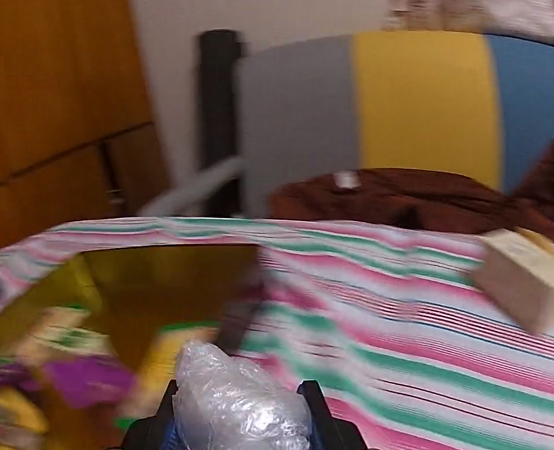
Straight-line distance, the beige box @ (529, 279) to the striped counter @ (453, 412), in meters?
0.137 m
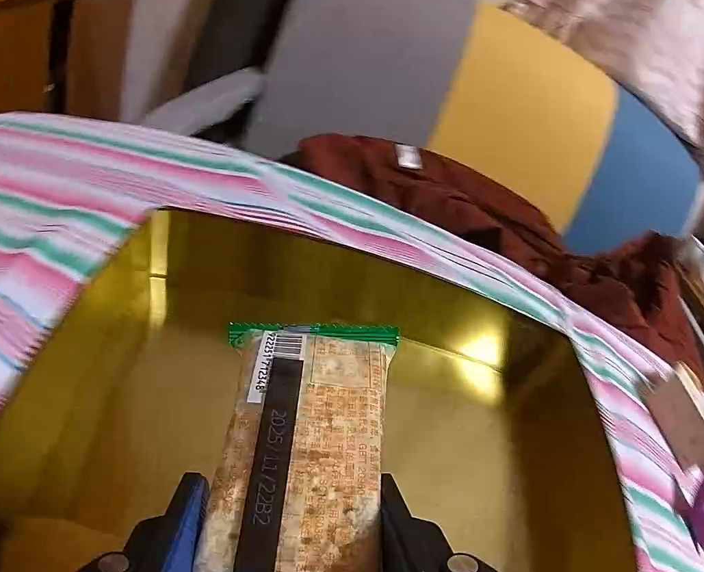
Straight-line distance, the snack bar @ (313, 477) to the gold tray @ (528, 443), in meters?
0.201 m
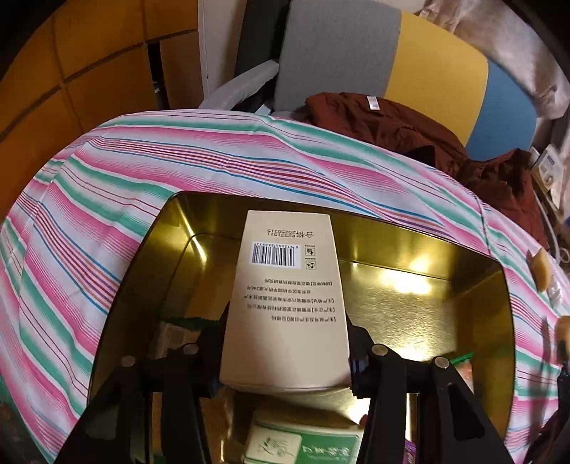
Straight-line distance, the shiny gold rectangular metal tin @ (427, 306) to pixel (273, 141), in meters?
0.239 m
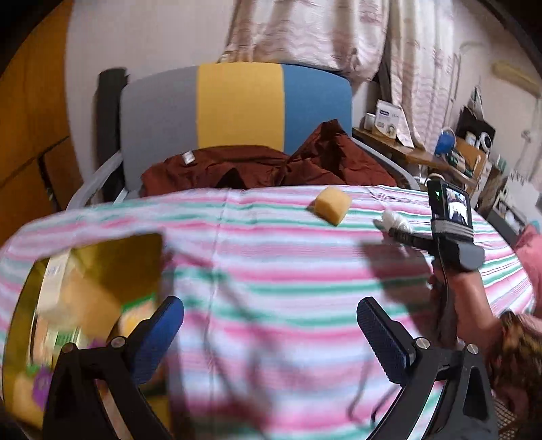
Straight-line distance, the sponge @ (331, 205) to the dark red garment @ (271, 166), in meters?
0.566 m
